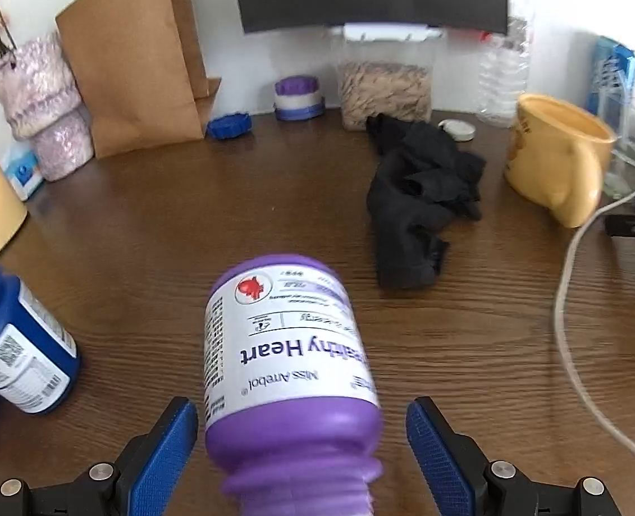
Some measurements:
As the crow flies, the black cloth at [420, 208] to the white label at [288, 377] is 148 mm.
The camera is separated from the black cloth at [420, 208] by 206 mm.
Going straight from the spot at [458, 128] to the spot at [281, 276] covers 323 mm.
